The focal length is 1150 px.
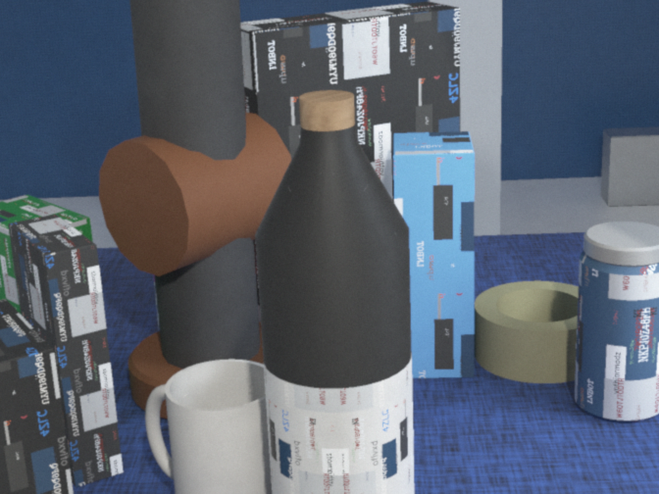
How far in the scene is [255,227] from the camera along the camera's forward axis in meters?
0.927

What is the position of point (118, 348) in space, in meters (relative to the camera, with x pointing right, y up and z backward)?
(-0.198, -0.095, -1.077)

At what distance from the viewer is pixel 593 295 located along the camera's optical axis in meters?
0.878

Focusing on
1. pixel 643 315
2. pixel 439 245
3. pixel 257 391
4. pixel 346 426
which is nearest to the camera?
pixel 346 426

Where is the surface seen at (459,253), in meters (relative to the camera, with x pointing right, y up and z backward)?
(0.108, -0.005, -0.952)

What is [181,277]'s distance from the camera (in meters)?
0.919

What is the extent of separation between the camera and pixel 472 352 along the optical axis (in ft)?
3.221

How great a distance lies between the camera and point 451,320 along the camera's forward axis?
97.2 cm

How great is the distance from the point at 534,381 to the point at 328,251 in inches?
16.39

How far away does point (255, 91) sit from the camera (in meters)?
0.971

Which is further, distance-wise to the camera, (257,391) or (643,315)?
(643,315)

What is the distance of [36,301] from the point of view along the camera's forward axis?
83.0 cm

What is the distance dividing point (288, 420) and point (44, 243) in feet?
0.826

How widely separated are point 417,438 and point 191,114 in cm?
30.5

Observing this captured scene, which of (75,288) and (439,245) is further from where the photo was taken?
(439,245)

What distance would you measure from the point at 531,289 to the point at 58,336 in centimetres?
44.6

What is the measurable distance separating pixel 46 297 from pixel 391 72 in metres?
0.384

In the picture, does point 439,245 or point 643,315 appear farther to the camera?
point 439,245

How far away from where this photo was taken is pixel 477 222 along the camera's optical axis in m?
2.807

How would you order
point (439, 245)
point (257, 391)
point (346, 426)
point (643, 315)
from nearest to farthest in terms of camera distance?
point (346, 426)
point (257, 391)
point (643, 315)
point (439, 245)

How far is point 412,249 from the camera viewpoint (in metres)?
0.953

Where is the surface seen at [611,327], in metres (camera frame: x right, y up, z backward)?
(0.214, -0.062, -0.875)

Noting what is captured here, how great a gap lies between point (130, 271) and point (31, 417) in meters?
0.597
